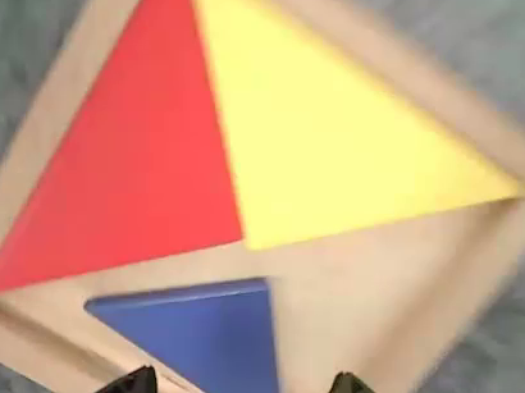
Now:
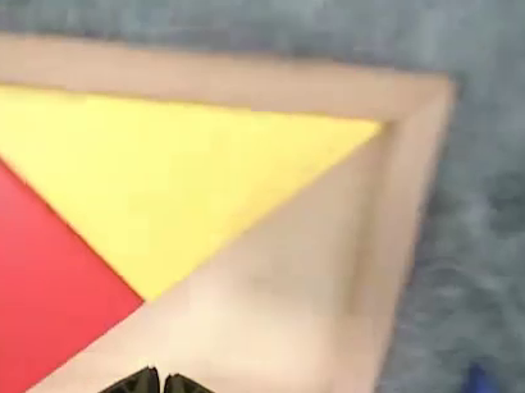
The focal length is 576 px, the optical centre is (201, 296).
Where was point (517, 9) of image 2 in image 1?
out of view
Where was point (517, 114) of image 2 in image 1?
out of view
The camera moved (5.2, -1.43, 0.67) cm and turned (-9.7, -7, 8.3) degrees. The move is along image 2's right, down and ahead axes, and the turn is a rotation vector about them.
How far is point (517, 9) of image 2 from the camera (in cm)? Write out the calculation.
Same point in image 1: out of view, so can't triangulate
Estimated depth ≈ 12.6 cm
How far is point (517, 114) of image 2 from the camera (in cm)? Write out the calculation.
Same point in image 1: out of view, so can't triangulate
Estimated depth ≈ 13.5 cm
